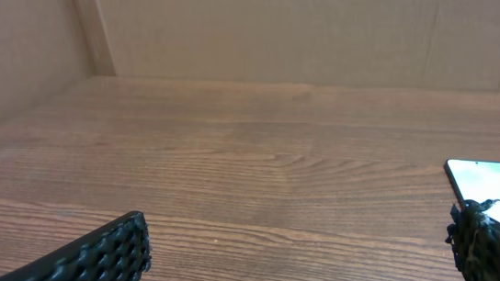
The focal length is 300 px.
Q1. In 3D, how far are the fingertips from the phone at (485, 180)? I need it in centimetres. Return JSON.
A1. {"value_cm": 34.1}

